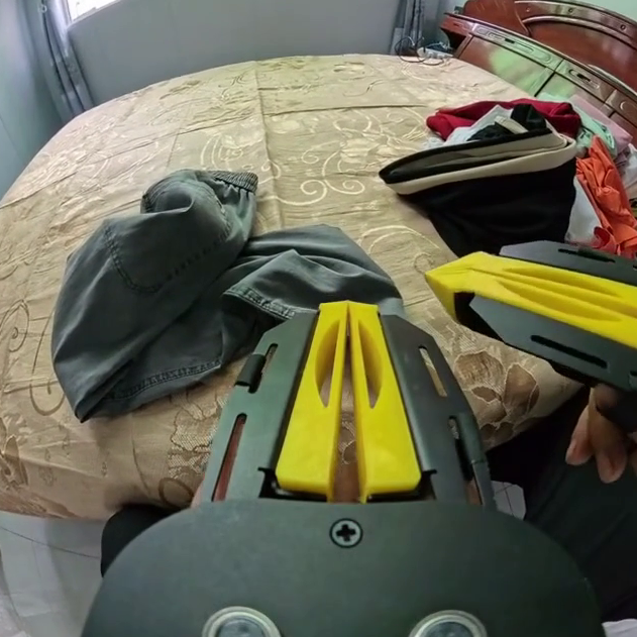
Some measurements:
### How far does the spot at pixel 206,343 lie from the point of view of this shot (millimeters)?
approx. 348 millimeters

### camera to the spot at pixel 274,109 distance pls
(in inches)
approx. 28.3 inches

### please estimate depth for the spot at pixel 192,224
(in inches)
approx. 12.6 inches

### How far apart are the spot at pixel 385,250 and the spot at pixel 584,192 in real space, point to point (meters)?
approx. 0.452 meters

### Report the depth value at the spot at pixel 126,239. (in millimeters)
approx. 289 millimeters

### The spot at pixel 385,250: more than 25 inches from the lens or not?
no

